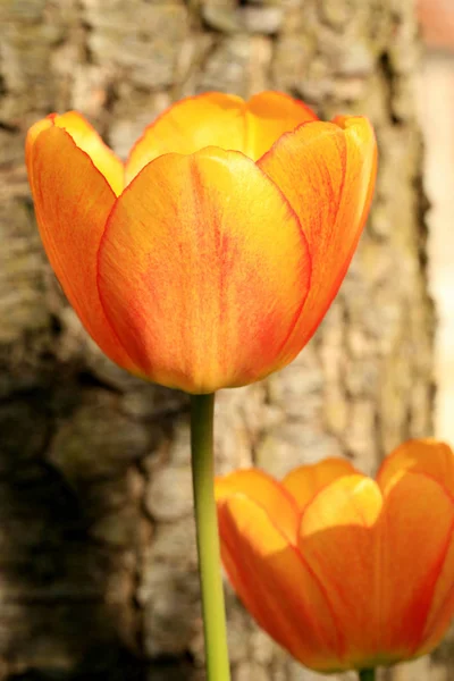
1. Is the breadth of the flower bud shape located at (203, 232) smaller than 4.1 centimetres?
No
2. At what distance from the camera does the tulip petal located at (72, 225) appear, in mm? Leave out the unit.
319
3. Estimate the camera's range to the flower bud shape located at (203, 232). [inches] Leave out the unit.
12.2
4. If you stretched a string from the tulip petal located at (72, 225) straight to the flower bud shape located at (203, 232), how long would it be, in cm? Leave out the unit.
2.7
